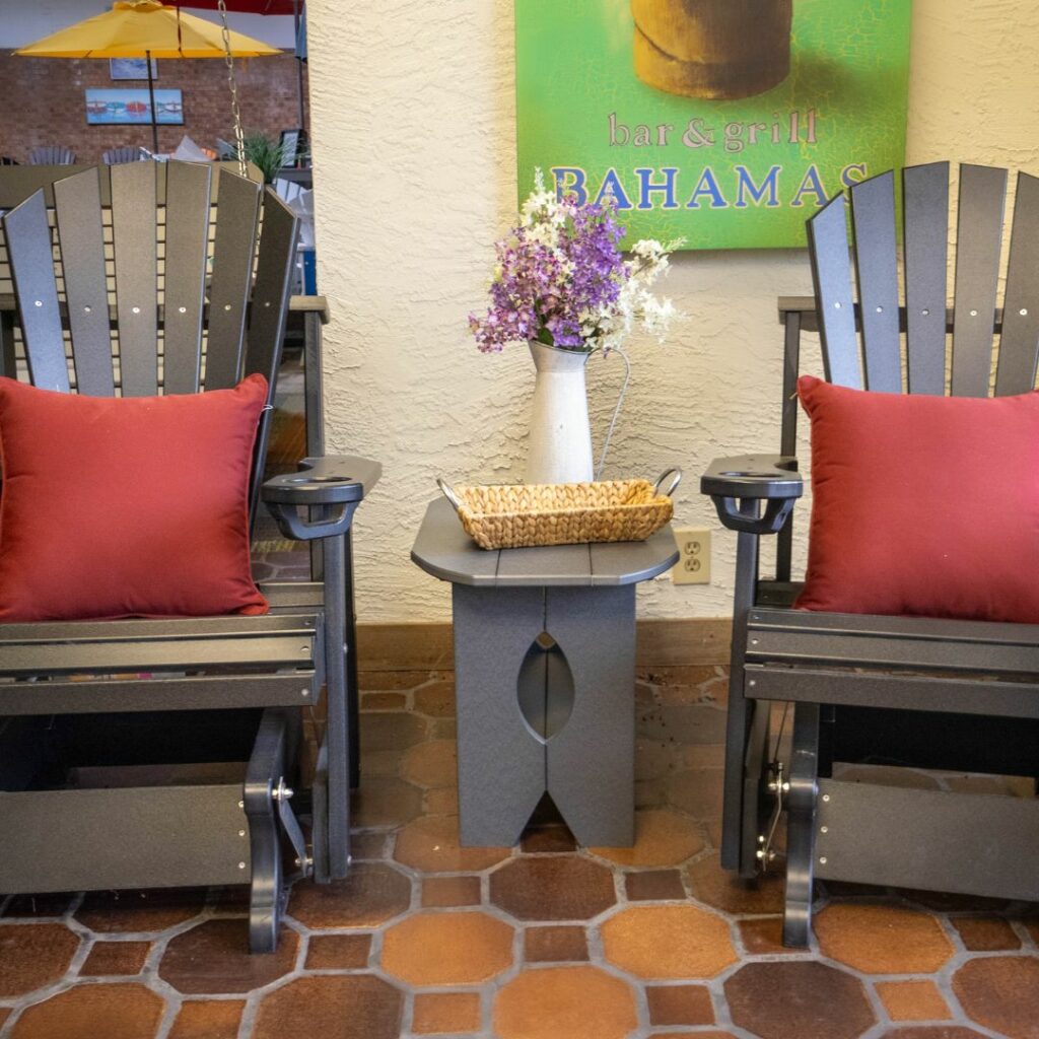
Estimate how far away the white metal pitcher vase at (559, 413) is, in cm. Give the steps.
Edges: (559, 348), (558, 484)
True span ~ 24.7 cm
Span in the image = sqrt((559 - 558)**2 + (484 - 348)**2) = 136 px
Focal length ~ 1140 px
Depth = focal length * true span / span in the image = 1140 * 24.7 / 136 = 207.0 cm
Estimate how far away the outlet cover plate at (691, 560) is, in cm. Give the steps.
Edges: (691, 529), (691, 586)
True span ~ 13.1 cm
Span in the image = 586 - 529 = 57 px
Depth = focal length * true span / span in the image = 1140 * 13.1 / 57 = 262.0 cm
